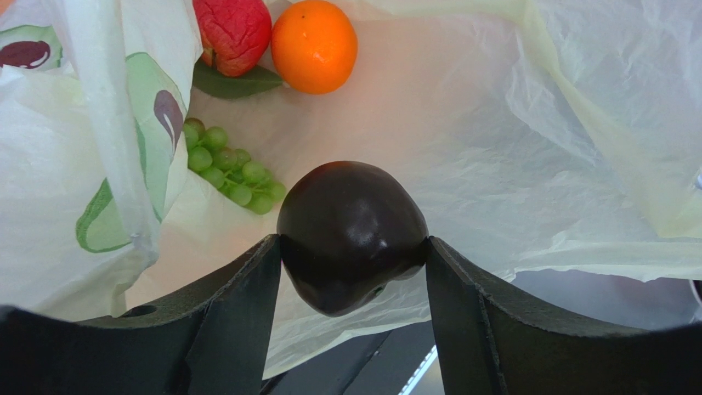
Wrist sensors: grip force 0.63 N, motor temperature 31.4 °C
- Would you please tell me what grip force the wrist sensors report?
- The reported grip force is 0.63 N.
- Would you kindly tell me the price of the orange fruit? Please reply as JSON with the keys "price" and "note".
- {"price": null, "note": "The price can't be told from the photo."}
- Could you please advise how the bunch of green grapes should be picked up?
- Please grip the bunch gently so that the grapes aren't squashed or pulled off.
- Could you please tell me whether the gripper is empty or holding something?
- Holding something
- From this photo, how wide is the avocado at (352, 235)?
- 5.8 centimeters
